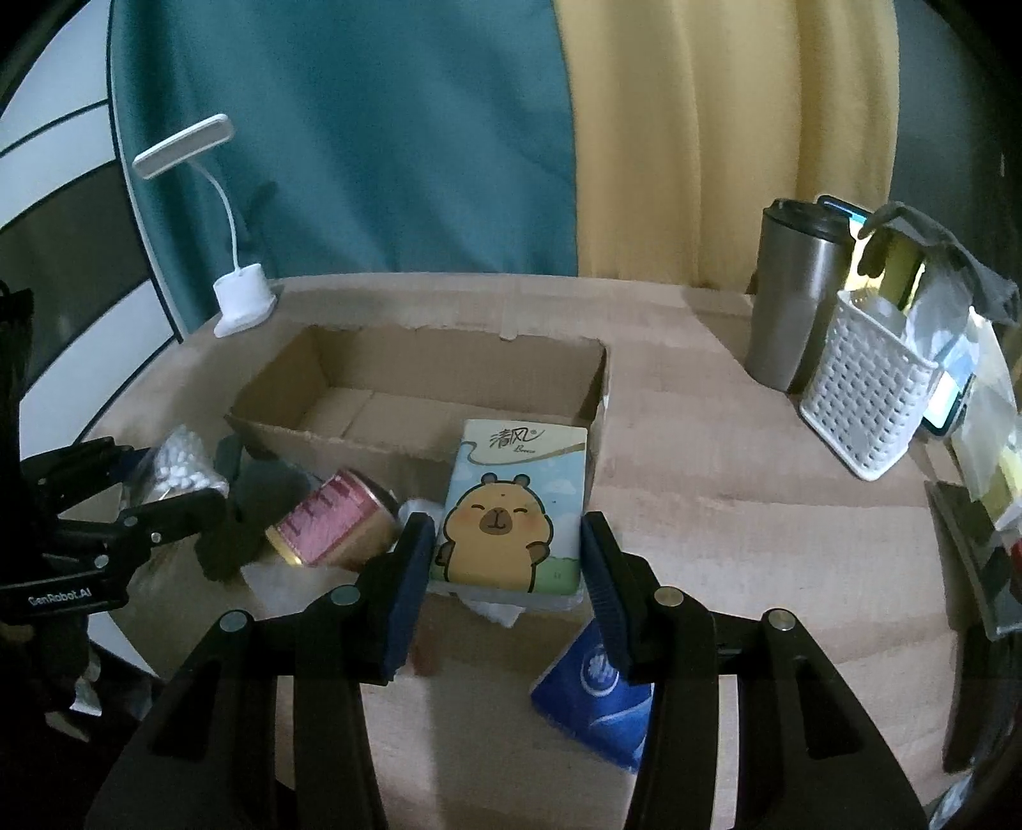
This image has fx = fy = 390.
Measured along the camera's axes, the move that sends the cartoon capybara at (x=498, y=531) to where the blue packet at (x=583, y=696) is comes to 37 millimeters to the right, 91 millimeters down and 29 millimeters forward.
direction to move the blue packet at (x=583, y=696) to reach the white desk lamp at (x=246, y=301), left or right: left
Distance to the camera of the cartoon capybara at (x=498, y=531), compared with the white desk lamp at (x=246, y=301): closer.
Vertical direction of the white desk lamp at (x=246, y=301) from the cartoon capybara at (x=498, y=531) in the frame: up
